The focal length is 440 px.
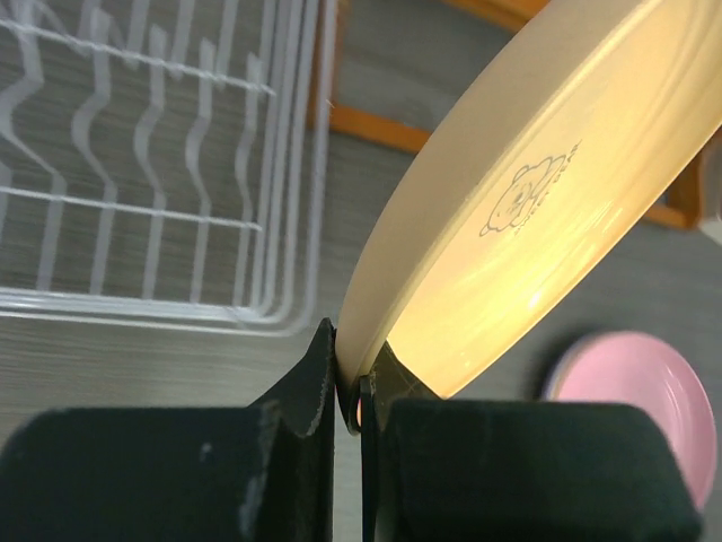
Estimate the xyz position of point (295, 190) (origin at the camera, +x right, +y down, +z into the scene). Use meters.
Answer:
(-0.055, -0.069, 0.367)

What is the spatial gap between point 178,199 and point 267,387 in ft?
0.52

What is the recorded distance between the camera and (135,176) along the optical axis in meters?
0.32

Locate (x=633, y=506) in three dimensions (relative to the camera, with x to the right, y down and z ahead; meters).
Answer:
(0.019, 0.016, 0.030)

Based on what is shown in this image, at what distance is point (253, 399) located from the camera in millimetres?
336

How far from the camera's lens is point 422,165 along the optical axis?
0.297ft

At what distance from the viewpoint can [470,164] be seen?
0.260 ft

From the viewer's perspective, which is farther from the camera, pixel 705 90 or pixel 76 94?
pixel 76 94

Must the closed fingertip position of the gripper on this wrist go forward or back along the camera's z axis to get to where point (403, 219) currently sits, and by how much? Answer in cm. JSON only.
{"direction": "back", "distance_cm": 5.8}

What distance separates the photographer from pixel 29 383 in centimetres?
28.2

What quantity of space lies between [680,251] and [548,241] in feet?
1.57

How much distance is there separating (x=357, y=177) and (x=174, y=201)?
15.2 cm

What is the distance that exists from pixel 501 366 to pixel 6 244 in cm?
40.9

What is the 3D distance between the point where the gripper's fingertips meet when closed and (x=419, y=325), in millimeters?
39

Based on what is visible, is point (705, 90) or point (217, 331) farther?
point (217, 331)

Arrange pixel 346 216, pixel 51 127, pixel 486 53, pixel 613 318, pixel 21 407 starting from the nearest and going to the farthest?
pixel 21 407 → pixel 51 127 → pixel 346 216 → pixel 486 53 → pixel 613 318

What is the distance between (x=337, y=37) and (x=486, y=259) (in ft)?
0.93

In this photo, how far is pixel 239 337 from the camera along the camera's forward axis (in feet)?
1.11

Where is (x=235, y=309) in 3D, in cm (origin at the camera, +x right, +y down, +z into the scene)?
(-9.7, 2.8, 33.8)

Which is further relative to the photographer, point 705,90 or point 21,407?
point 21,407

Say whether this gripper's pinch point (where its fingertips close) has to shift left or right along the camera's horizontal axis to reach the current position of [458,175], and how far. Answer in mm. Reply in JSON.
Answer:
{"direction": "right", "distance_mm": 21}

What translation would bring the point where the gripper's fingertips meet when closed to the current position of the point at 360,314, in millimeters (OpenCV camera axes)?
(3, -9, -48)

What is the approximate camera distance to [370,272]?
9.8 centimetres

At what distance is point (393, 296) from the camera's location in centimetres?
8.9

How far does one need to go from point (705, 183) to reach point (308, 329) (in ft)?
1.68

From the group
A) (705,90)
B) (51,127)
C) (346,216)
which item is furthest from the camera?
(346,216)

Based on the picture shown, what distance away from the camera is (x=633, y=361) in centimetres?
47.9
